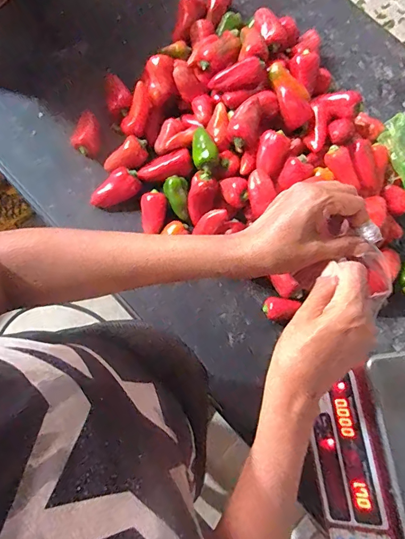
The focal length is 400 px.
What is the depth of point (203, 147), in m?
0.625
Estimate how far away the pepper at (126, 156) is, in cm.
70.1
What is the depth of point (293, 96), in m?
0.642
